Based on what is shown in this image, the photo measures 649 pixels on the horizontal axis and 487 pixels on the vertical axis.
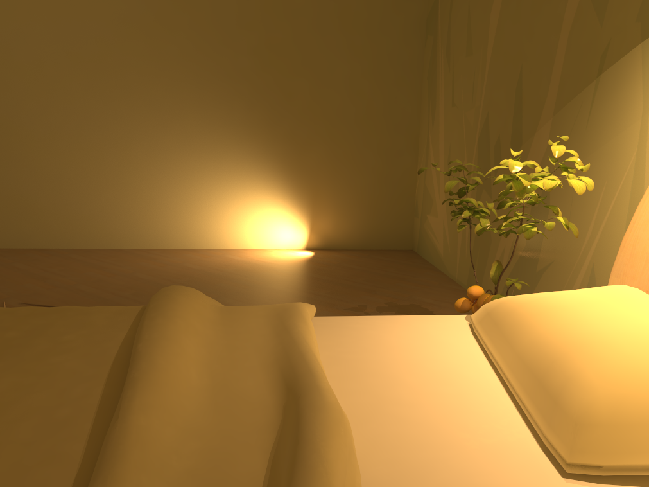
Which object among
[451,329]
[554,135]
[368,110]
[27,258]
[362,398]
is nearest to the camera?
[362,398]

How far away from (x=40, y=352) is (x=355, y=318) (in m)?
0.85

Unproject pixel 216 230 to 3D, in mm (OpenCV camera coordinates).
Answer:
(-848, -98, 4450)

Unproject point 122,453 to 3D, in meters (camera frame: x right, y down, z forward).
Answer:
(-0.28, 0.30, 0.80)

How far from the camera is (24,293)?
3.17 m

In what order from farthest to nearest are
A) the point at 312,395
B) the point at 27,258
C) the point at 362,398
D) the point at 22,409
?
the point at 27,258, the point at 362,398, the point at 22,409, the point at 312,395

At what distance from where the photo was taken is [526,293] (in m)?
2.77

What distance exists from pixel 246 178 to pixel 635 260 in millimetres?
3146

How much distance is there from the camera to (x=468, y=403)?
1198mm

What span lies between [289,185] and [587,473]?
145 inches

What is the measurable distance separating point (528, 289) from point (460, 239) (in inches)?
36.3

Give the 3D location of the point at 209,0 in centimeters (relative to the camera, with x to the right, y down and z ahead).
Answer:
(-83, -176, 412)

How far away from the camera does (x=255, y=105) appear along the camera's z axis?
4.30 metres

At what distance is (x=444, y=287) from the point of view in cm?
356

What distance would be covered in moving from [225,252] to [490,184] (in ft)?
6.92

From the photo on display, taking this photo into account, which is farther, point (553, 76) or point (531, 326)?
point (553, 76)

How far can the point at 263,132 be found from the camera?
14.3 ft

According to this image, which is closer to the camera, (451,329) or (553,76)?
(451,329)

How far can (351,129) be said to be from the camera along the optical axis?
4.43m

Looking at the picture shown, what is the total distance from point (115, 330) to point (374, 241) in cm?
333

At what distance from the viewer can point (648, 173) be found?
1.93 m

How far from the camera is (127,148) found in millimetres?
4245

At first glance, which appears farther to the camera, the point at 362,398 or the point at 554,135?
the point at 554,135
